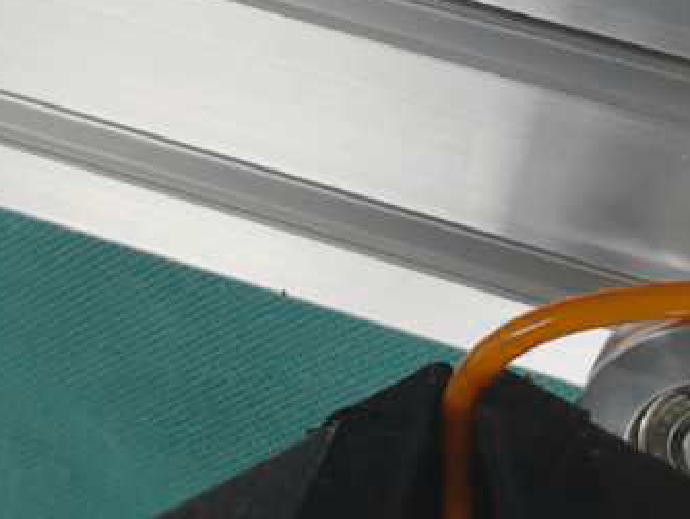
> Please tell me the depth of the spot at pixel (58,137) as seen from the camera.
0.213 m
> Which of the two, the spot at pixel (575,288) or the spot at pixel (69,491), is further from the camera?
the spot at pixel (69,491)
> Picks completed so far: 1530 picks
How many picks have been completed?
1530 picks
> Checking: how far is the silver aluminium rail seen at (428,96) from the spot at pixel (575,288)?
0.035 m
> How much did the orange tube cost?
I can't tell what the tube cost from a photo.
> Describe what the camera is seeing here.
Silver metal with long grooves runs diagonally across the top of the view, next to a green textured surface on the left. In front, at the bottom, are dark black parts with an orange tube curving up and off to the right. A round metal part is partly visible at the right edge.
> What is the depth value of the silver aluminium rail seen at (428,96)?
0.189 m
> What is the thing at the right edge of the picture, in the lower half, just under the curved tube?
It is a round, silver metal part with rings at its centre, only partly in view.
